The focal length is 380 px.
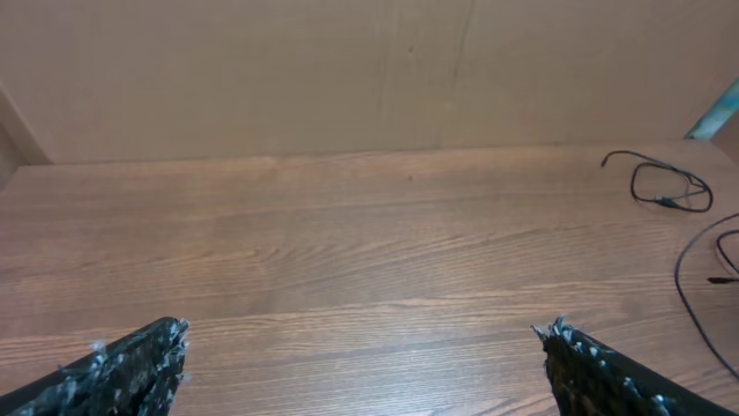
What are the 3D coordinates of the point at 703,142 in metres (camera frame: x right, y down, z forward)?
(0.872, -0.174, 0.972)

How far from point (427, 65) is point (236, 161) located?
44.2 cm

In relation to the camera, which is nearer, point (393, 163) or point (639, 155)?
point (393, 163)

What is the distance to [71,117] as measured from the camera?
0.697 metres

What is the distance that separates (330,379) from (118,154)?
2.082 feet

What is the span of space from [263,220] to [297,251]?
0.098 m

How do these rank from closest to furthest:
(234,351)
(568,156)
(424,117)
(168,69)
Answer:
1. (234,351)
2. (168,69)
3. (424,117)
4. (568,156)

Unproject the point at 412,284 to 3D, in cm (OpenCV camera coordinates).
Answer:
(6.9, 12.5, 62.1)

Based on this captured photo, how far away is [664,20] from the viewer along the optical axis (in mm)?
729

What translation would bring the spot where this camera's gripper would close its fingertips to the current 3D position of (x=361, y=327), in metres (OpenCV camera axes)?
(-0.012, 0.144, 0.469)

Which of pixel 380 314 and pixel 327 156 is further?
pixel 327 156

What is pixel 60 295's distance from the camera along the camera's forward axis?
0.565 metres

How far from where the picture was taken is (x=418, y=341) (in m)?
0.556

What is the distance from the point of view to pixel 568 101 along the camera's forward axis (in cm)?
83.5

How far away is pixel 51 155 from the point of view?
0.747 metres

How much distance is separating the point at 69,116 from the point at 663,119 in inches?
51.37

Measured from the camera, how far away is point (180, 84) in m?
0.684

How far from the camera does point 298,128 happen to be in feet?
2.586

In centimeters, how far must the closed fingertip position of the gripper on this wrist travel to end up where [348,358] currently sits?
47.2

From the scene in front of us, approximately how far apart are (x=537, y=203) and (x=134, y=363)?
2.628 ft

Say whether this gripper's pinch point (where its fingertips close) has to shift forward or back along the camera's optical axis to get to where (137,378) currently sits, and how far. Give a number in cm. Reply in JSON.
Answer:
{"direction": "back", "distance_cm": 2.0}

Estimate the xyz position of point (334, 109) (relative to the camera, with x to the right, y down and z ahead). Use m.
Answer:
(-0.075, -0.204, 0.767)

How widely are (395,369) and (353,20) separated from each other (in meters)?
0.570

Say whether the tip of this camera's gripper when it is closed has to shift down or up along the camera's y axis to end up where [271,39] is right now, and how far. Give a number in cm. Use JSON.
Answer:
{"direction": "up", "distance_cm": 32.9}

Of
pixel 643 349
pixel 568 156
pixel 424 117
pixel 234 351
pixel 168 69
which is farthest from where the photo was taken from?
pixel 568 156

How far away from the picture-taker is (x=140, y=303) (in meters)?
0.566

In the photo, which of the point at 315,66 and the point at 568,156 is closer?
the point at 315,66
